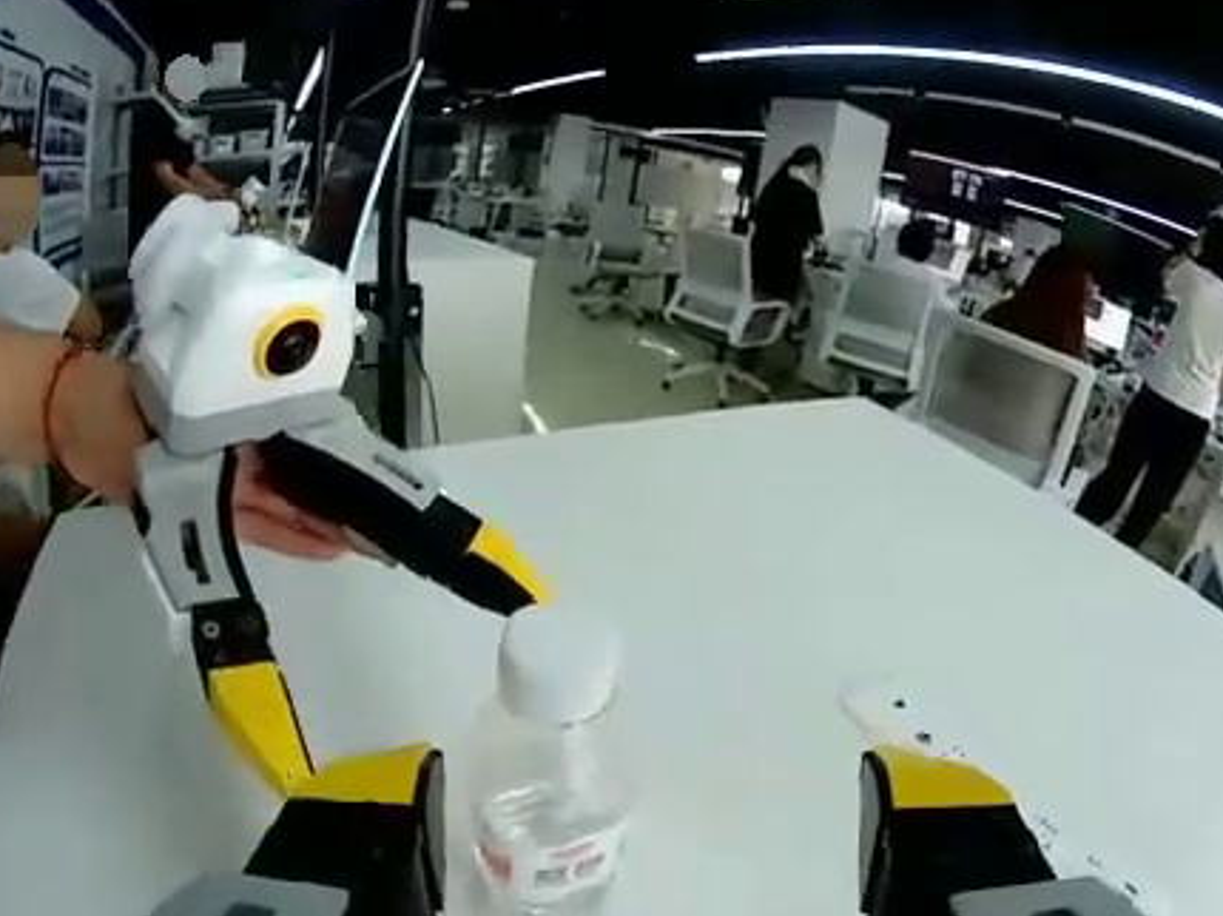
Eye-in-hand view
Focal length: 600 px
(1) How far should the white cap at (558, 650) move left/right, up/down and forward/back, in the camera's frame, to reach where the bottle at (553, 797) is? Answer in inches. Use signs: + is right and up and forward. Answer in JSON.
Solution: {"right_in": -0.2, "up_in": -2.0, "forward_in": 0.4}
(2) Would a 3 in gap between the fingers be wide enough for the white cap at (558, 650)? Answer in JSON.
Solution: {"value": true}
